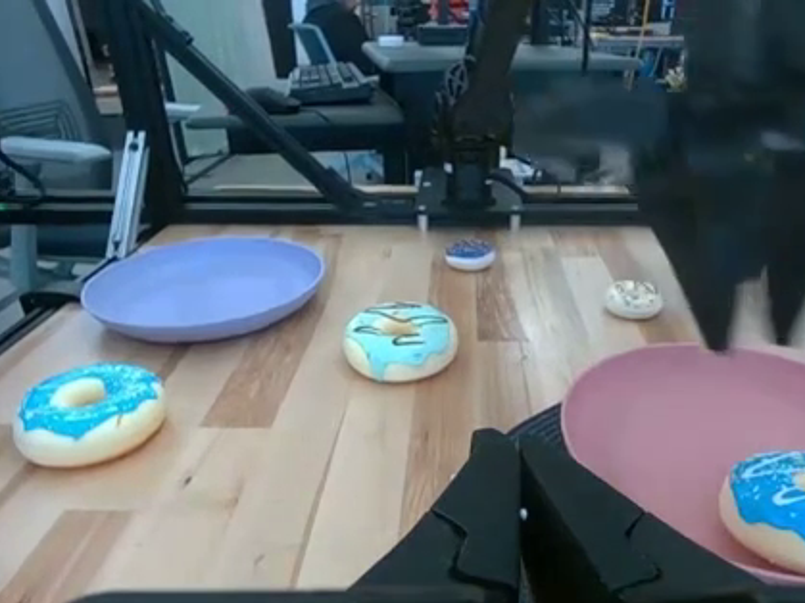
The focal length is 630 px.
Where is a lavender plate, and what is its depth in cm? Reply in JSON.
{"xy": [212, 289], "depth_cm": 55.3}
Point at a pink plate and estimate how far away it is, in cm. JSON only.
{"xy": [677, 410], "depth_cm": 37.9}
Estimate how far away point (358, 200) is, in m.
0.74
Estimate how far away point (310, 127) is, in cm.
104.1
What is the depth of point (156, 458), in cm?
35.5
